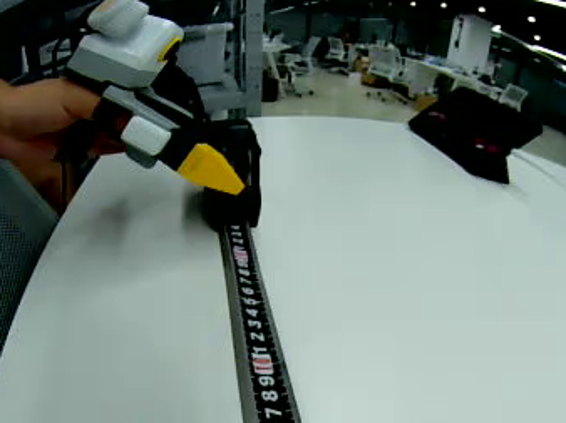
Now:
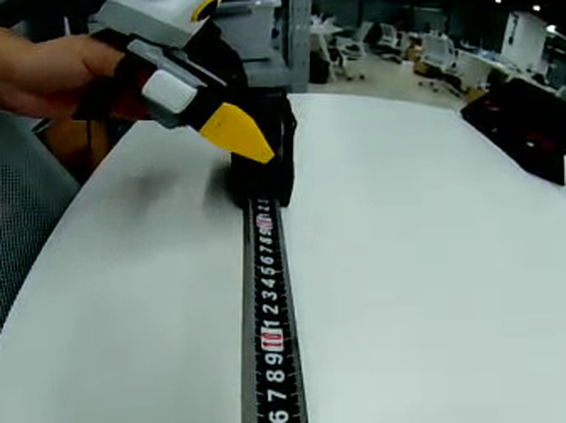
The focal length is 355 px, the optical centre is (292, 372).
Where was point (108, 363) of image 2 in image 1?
[110, 379]
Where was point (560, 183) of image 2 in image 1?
[505, 182]
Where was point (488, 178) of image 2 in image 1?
[438, 186]
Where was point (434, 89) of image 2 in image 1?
[382, 98]
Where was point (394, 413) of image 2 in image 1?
[371, 400]
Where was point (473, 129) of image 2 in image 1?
[420, 139]
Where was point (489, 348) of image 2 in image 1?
[449, 338]
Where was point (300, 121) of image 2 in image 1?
[263, 147]
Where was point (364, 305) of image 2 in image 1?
[335, 310]
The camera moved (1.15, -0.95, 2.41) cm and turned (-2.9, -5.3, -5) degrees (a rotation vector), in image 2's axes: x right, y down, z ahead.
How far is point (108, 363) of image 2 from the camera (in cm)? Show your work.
In image 1: (110, 379)
Lens distortion: too large to triangulate
Depth by eye ≈ 17.3 cm
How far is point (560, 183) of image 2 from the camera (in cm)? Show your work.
In image 1: (505, 182)
Lens distortion: too large to triangulate
Depth by eye ≈ 32.6 cm
